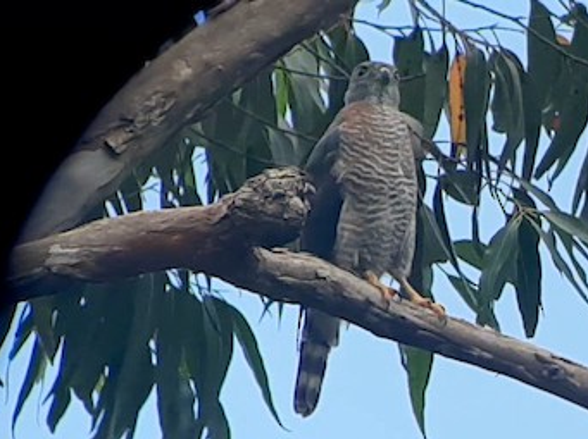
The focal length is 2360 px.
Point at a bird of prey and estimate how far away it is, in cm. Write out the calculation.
Location: (359, 210)
Opposite edges: (307, 414), (387, 66)
Apparent size = √((387 − 307)² + (414 − 66)²) = 357 px
Actual size ≈ 43.3 cm
Depth = focal length × actual size / apparent size = 2360 × 43.3 / 357 = 286.2 cm
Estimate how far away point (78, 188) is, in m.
2.080
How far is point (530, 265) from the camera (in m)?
2.556
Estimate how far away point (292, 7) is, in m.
2.201
